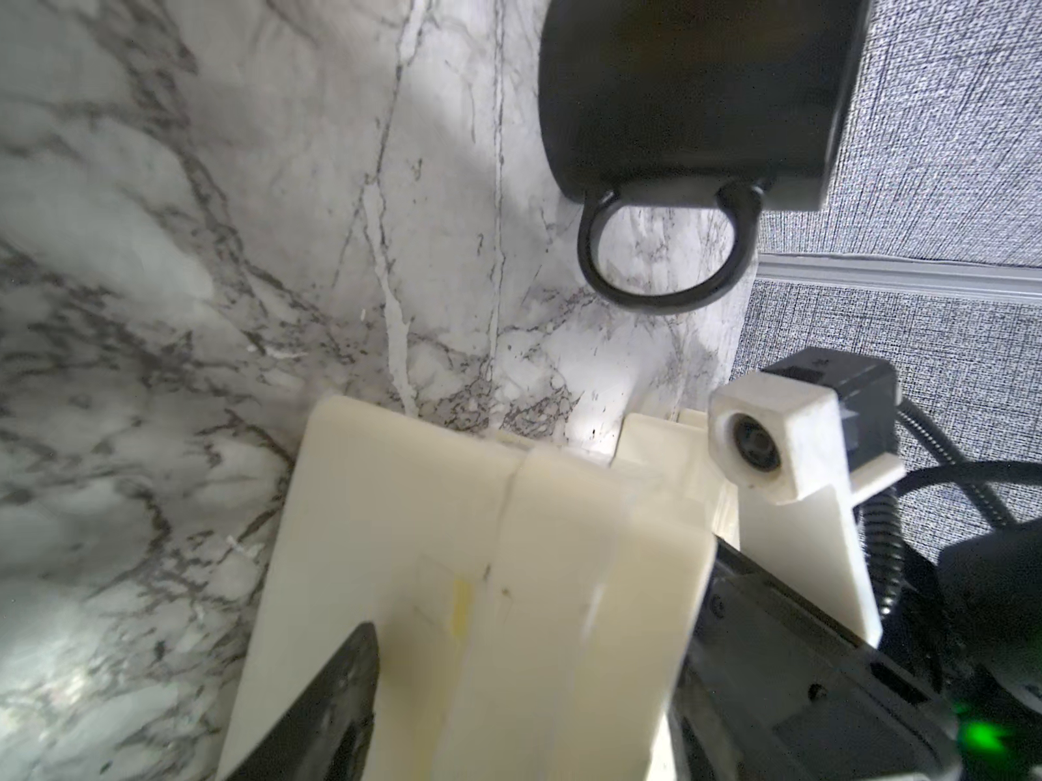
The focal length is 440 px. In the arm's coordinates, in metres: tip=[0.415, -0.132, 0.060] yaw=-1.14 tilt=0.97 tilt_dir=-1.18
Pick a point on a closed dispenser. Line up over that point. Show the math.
Closed dispenser: pixel (480, 575)
Where the gripper would land: (350, 536)
Error right in the picture ~ -0.003 m
Error up in the picture ~ 0.021 m (measured parallel to the ground, though from here the point appears below the landing spot)
Picture right, in the arm's axes = (cos(yaw), sin(yaw)) = (cos(-1.14), sin(-1.14)) = (0.418, -0.909)
Picture up, in the arm's axes = (-sin(yaw), cos(yaw)) = (0.909, 0.418)
Move = error right * picture right + error up * picture up = -0.003 * (0.418, -0.909) + 0.021 * (0.909, 0.418) = (0.018, 0.012) m
Goal = tip + move = (0.415, -0.132) + (0.018, 0.012) = (0.433, -0.120) m
Distance to move = sqrt(0.018**2 + 0.012**2) = 0.022 m
Already lined up (within 0.02 m)? 0.022 >= 0.02, so no
